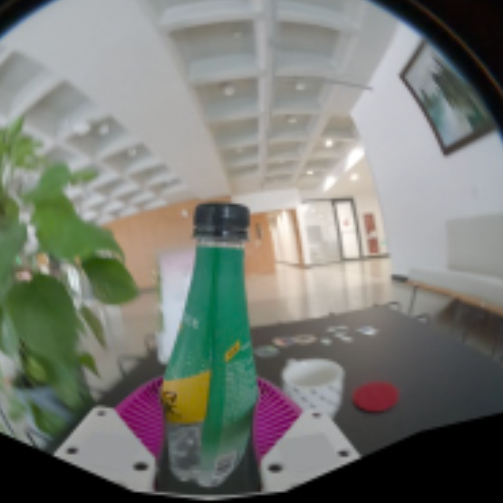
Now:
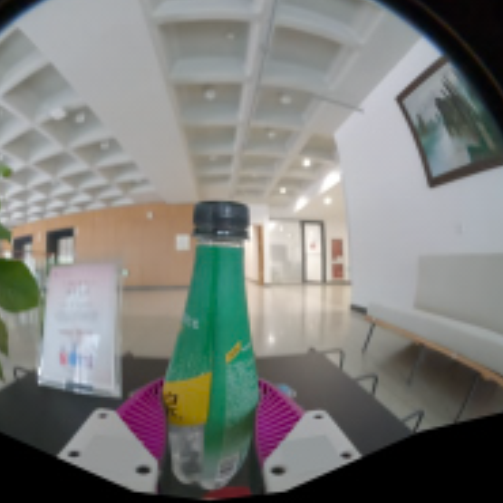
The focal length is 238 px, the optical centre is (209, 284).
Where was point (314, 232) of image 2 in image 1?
[345, 210]
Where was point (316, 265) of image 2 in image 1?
[352, 241]
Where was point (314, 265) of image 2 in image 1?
[349, 241]
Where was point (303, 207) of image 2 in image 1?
[332, 186]
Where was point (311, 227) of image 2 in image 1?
[342, 204]
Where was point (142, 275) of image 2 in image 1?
hidden
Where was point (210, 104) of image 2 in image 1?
[231, 100]
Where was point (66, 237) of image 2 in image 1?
hidden
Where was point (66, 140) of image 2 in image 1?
[93, 151]
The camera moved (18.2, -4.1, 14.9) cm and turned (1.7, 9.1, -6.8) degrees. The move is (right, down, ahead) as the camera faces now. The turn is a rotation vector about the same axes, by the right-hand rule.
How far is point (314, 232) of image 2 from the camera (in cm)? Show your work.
Same point in image 1: (345, 210)
Lens distortion: too large to triangulate
Estimated depth: about 631.1 cm
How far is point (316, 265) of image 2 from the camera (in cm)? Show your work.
Same point in image 1: (352, 241)
Lens distortion: too large to triangulate
Estimated depth: about 627.9 cm
